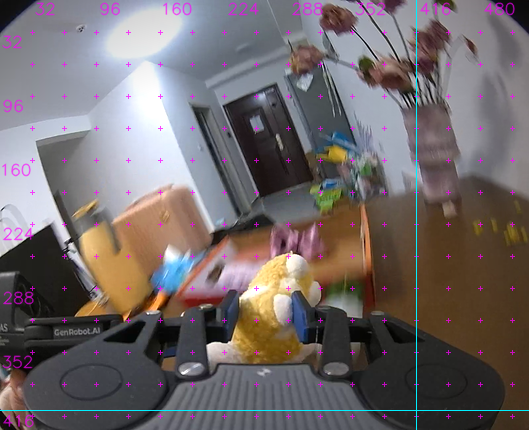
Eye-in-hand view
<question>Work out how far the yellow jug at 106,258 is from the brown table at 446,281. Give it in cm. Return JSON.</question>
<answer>{"result_cm": 71.4}</answer>
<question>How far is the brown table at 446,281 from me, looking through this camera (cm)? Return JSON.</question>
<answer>{"result_cm": 27.2}</answer>
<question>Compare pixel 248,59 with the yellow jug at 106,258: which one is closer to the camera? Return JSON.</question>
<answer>{"result": "yellow jug at 106,258"}</answer>
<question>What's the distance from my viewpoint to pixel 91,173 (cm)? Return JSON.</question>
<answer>{"result_cm": 296.6}</answer>
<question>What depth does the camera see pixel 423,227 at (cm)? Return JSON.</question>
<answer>{"result_cm": 41.9}</answer>
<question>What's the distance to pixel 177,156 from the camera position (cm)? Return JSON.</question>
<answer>{"result_cm": 268.2}</answer>
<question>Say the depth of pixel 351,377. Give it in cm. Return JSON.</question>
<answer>{"result_cm": 5.4}</answer>
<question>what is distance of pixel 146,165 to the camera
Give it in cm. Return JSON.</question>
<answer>{"result_cm": 277.9}</answer>
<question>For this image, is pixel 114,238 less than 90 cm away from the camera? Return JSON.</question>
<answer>{"result": true}</answer>
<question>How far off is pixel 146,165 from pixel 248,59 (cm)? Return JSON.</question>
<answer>{"result_cm": 266.9}</answer>
